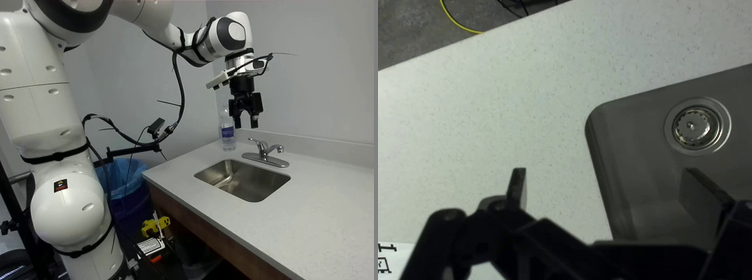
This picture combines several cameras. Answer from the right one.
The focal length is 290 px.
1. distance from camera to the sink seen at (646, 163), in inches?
Around 23.4 inches
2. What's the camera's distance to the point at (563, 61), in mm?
Around 419 millimetres
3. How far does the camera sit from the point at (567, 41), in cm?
Around 41.2 centimetres
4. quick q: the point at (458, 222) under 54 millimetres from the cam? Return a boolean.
False
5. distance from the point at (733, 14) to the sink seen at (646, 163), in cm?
Around 30.3 centimetres
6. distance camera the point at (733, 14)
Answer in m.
Around 0.377 metres
